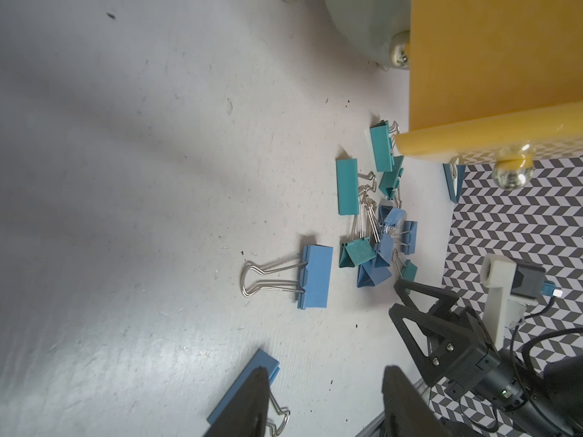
Is the spot at (x=188, y=415) more in the foreground than the lone blue clip located at (x=316, y=276)? -> Yep
Range to the spot at (x=575, y=128) (cm)? Round it. -> The range from the camera to the spot at (x=575, y=128) is 7 centimeters.
What's the extra depth of the spot at (x=126, y=381) beyond the spot at (x=29, y=297) (cm)? Round it. -> The extra depth of the spot at (x=126, y=381) over the spot at (x=29, y=297) is 2 centimeters.
depth check: the spot at (x=564, y=78) beyond the spot at (x=39, y=37)? -> Nope
Camera-to-spot at (x=98, y=113) range (cm)? Round it. -> From the viewpoint of this photo, the spot at (x=98, y=113) is 11 centimeters away.
